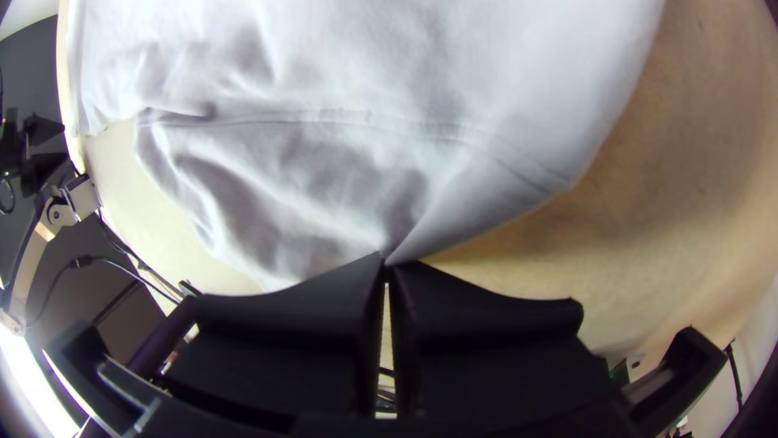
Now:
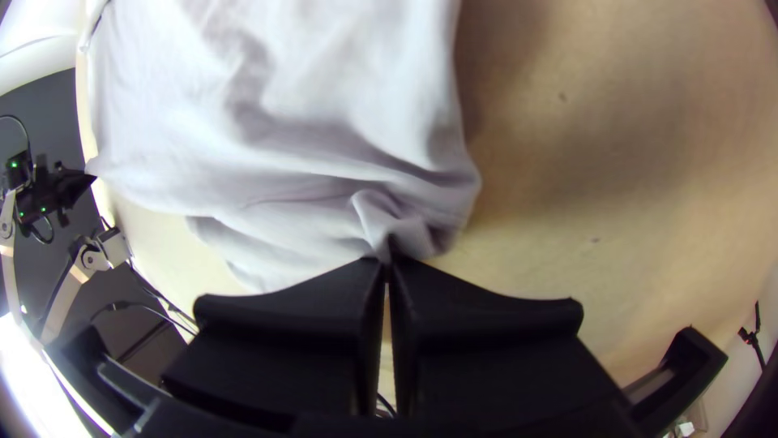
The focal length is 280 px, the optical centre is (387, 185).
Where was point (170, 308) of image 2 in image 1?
[140, 266]
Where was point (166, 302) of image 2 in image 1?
[136, 259]
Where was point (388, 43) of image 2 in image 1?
out of view
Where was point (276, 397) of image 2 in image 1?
on the gripper
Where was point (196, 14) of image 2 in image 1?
out of view
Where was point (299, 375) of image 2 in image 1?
on the gripper
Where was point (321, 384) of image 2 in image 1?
on the gripper
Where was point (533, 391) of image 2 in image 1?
on the gripper
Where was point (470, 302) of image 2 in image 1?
on the gripper
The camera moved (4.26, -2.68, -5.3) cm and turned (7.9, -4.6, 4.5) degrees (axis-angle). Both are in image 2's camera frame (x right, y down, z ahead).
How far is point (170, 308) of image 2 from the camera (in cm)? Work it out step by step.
Match in image 1: (140, 266)
Lens distortion: too large to triangulate
Estimated depth ≈ 35.3 cm
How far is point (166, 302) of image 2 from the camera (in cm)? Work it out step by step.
Match in image 1: (136, 259)
Lens distortion: too large to triangulate
Estimated depth ≈ 35.1 cm
